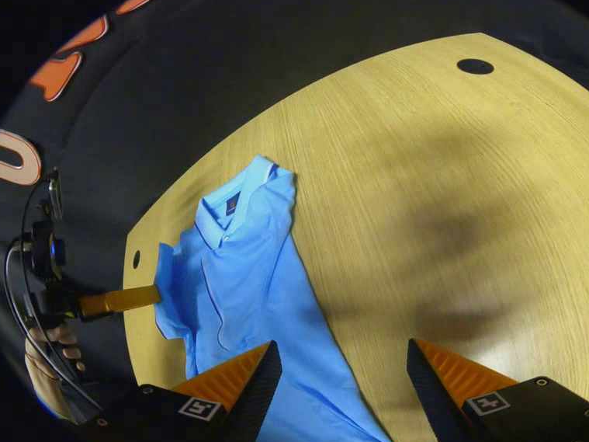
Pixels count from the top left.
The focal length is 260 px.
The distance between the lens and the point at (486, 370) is 0.07 metres.
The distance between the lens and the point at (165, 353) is 0.38 metres.
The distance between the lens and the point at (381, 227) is 0.22 metres.
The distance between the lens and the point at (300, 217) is 0.28 metres.
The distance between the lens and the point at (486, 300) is 0.14 metres.
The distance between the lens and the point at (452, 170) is 0.19 metres.
